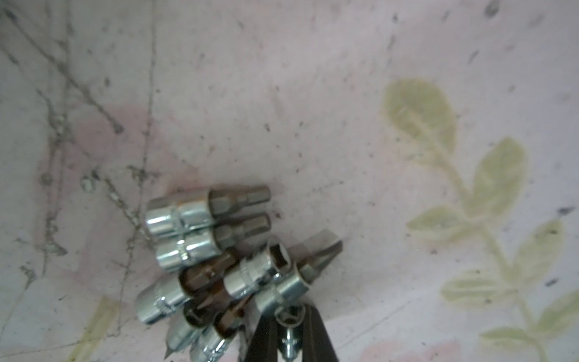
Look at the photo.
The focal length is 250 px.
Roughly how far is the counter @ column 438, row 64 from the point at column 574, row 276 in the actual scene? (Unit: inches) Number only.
3

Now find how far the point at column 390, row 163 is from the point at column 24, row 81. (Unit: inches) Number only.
4

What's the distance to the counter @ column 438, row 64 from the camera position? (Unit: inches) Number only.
2

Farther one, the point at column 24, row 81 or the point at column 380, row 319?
point at column 380, row 319

